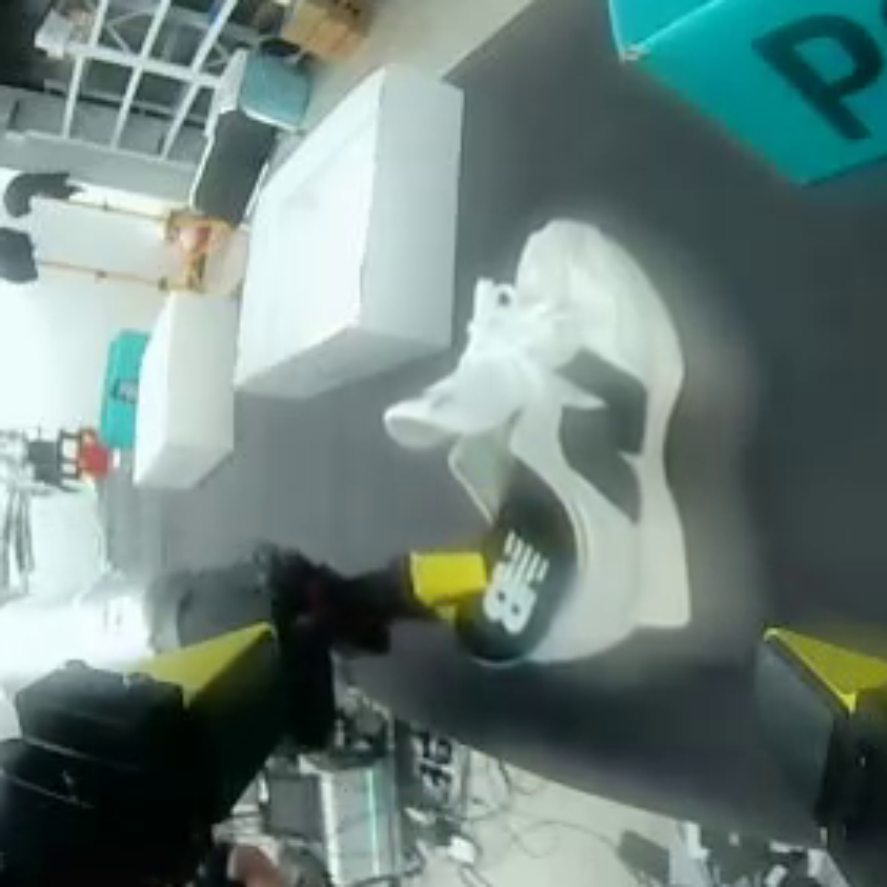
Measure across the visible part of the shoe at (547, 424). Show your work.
Real span ≈ 23.1 cm
Endpoints: (497, 286), (624, 633)
Apparent span = √((624 - 497)² + (633 - 286)²) = 370 px
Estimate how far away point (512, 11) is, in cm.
198.6
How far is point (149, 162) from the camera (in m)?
4.214
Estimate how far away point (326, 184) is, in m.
0.667
